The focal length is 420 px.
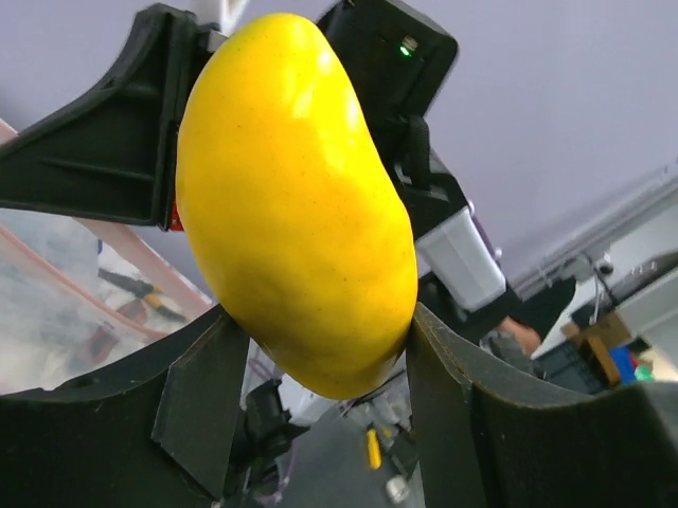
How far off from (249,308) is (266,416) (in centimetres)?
47.7

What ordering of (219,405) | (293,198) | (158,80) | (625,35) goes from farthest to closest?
(625,35), (158,80), (219,405), (293,198)

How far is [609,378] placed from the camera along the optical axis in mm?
2261

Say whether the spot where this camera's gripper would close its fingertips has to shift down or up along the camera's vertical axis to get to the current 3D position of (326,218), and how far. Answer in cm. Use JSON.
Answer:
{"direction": "up", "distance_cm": 2.8}

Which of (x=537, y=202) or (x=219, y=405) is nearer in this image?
(x=219, y=405)

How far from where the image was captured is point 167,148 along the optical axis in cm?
19.6

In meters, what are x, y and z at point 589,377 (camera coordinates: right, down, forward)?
(1.395, 0.666, 2.313)

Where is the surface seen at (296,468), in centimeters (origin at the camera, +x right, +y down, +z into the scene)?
(-7.8, 35.6, 70.1)

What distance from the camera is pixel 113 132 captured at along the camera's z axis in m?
0.191

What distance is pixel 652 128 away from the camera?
69.0cm

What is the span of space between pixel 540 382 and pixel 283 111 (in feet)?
0.242

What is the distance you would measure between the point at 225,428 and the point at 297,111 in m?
0.087

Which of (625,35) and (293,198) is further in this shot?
(625,35)

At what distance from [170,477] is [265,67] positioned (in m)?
0.085

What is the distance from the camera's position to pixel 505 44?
2.116 ft

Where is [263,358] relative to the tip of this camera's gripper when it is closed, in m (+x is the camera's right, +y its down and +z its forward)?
(-0.147, 0.175, 0.659)

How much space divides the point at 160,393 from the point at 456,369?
0.187ft

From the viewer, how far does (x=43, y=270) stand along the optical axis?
21.37 inches

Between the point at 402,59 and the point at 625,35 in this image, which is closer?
the point at 402,59

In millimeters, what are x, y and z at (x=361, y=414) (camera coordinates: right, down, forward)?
(47, 369, 983)

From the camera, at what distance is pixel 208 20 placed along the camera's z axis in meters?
0.194

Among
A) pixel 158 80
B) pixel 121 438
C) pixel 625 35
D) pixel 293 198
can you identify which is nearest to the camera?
pixel 121 438

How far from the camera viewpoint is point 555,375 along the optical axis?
2.370 metres

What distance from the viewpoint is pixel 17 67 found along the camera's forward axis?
26.09 inches

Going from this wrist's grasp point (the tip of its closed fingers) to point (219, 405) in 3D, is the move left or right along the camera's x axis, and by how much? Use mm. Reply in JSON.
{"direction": "left", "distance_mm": 26}

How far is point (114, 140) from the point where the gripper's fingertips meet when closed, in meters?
0.132

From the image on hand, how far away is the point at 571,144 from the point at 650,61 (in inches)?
6.27
